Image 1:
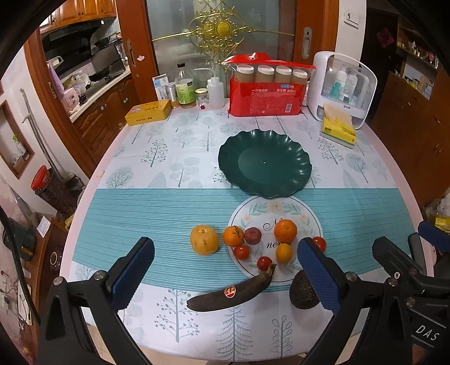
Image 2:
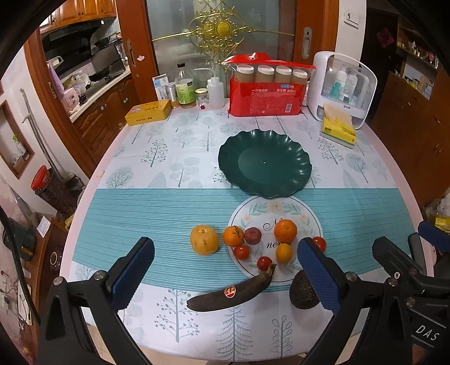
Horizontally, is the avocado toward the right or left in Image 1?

right

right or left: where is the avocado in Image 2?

right

